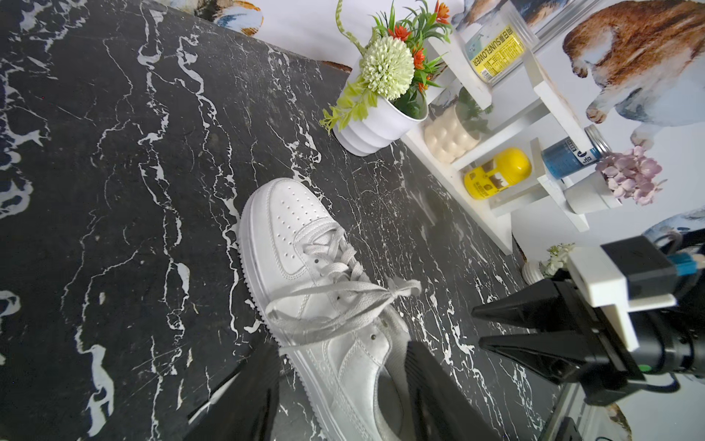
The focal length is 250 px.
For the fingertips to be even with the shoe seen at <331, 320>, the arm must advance 7.9 cm.
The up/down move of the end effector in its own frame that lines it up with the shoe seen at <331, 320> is 7.2 cm down.
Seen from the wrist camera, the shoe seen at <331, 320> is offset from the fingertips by 1.1 cm to the left.
